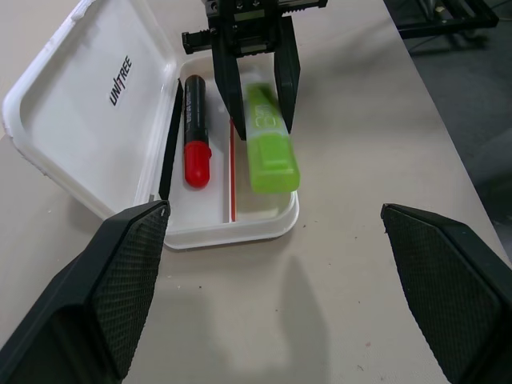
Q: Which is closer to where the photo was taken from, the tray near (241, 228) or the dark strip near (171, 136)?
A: the tray
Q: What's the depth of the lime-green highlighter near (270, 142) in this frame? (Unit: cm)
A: 17.7 centimetres
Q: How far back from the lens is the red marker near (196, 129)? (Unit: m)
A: 0.228 metres
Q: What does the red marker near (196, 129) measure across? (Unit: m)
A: 0.016 metres
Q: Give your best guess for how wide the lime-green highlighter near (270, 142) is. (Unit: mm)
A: 24 millimetres
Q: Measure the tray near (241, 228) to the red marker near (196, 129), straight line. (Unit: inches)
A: 3.6 inches
